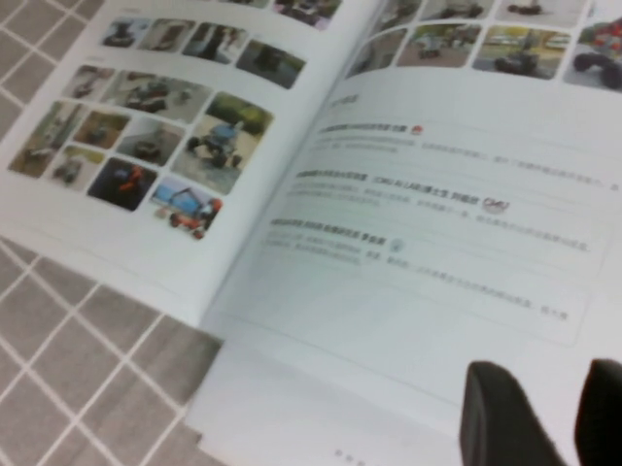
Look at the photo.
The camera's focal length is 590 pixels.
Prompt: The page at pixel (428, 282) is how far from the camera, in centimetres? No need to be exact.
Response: 26 cm

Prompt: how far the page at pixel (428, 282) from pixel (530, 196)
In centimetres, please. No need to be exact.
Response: 6 cm

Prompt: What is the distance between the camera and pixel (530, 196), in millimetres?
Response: 259 mm

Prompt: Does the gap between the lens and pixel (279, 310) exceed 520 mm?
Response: no

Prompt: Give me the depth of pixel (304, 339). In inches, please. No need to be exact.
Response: 11 in

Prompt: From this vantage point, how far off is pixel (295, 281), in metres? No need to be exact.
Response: 0.29 m

